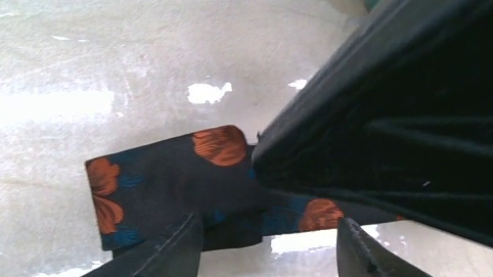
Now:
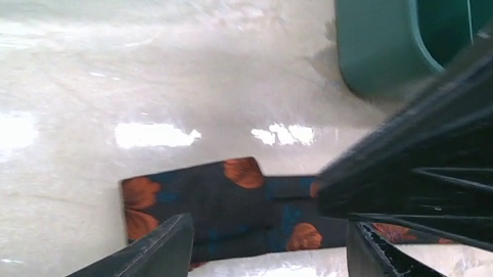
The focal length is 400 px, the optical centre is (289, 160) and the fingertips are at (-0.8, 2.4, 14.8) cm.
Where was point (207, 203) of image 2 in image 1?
[177, 186]
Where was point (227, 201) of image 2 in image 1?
[201, 184]
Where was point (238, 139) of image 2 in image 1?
[237, 101]
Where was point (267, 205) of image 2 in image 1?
[253, 185]
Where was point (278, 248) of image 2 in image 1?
[290, 229]
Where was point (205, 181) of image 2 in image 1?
[171, 160]
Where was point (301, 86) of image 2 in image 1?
[313, 28]
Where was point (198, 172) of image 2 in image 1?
[163, 149]
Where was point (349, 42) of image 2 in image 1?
out of view
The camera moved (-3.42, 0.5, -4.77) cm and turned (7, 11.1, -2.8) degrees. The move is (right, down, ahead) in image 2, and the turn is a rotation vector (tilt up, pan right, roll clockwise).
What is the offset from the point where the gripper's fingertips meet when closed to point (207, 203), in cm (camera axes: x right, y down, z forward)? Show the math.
Match in image 1: (177, 186)
Lens distortion: small
Corrected for the turn = (177, 186) rotated by (-7, -11.1, 2.8) degrees = (82, 232)
Parallax in x = 82 - 207 = -125 px
Pixels from centre = 82 - 289 = -207 px
Depth = (focal length × move right - pixels from centre × move ahead) / parallax = (400 × (-3.42) - (-207) × (-4.77)) / (-125) = (-1368 - 987.39) / (-125) = -2355.39 / (-125) = 18.8 cm
Right of the camera = (x - centre x) × depth / focal length = (207 - 289) × 18.8 / 400 = -3.9 cm
Down from the camera = (y - centre y) × depth / focal length = (203 - 160) × 18.8 / 400 = 2.0 cm
Offset = (right, down, depth) - fingertips = (-3.9, 2.0, 18.8) - (-0.8, 2.4, 14.8) = (-3.1, -0.4, 4.0) cm
Is that point where the fingertips would close? no
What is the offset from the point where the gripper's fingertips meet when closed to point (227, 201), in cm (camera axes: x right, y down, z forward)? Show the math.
Match in image 1: (201, 184)
Lens distortion: small
Corrected for the turn = (201, 184) rotated by (-7, -11.1, 2.8) degrees = (110, 230)
Parallax in x = 110 - 227 = -117 px
Pixels from centre = 110 - 289 = -179 px
Depth = (focal length × move right - pixels from centre × move ahead) / parallax = (400 × (-3.42) - (-179) × (-4.77)) / (-117) = (-1368 - 853.83) / (-117) = -2221.83 / (-117) = 19.0 cm
Right of the camera = (x - centre x) × depth / focal length = (227 - 289) × 19.0 / 400 = -2.9 cm
Down from the camera = (y - centre y) × depth / focal length = (201 - 160) × 19.0 / 400 = 1.9 cm
Offset = (right, down, depth) - fingertips = (-2.9, 1.9, 19.0) - (-0.8, 2.4, 14.8) = (-2.1, -0.5, 4.2) cm
Is that point where the fingertips would close? no
